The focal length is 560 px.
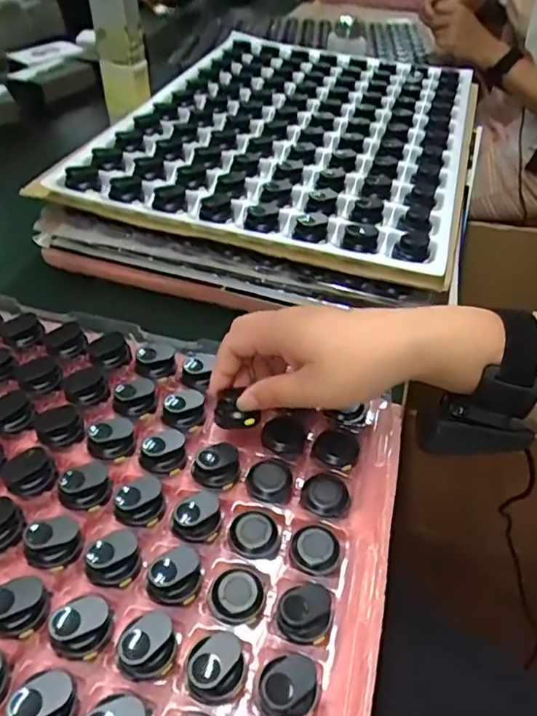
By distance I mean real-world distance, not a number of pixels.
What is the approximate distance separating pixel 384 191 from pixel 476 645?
40.4 cm

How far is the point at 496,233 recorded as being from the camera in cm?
83.1

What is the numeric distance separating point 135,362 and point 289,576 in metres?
0.194

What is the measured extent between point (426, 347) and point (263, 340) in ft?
0.317

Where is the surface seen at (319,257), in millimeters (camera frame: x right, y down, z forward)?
(41, -81, 451)

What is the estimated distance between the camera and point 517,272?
2.945ft

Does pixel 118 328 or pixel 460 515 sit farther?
pixel 460 515

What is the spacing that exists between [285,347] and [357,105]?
1.411 ft

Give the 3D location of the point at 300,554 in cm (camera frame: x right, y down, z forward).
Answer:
(1.9, 11.2, 32.1)

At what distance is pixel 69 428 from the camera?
373 mm

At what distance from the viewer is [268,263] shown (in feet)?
1.551

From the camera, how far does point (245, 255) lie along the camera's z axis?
47.5 cm

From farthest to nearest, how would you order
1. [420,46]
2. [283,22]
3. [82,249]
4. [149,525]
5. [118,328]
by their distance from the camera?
[283,22]
[420,46]
[82,249]
[118,328]
[149,525]

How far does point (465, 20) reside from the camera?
91.2cm

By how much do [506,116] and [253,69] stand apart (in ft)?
1.874

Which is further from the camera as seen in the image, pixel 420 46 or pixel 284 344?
pixel 420 46

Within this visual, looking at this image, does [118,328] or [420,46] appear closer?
[118,328]

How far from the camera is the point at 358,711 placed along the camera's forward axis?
0.270 m

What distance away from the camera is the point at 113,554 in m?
0.307

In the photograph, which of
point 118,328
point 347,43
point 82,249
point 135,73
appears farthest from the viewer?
point 347,43

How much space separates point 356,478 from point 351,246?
0.620 feet

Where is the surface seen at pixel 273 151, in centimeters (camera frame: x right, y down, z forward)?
(0.5, -21.3, 57.8)

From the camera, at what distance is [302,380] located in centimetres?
33.5
